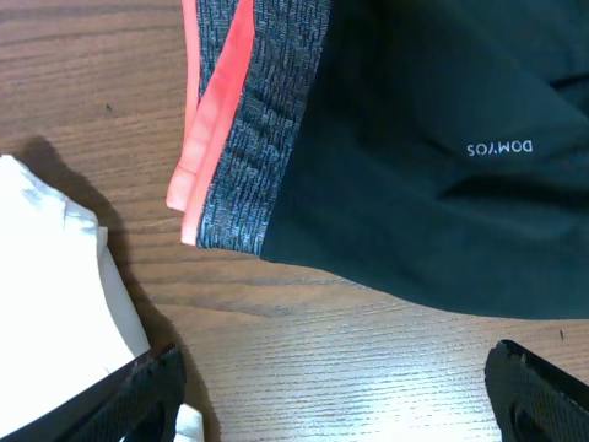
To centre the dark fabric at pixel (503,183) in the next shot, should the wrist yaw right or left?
right

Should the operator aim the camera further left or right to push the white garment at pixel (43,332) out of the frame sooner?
right

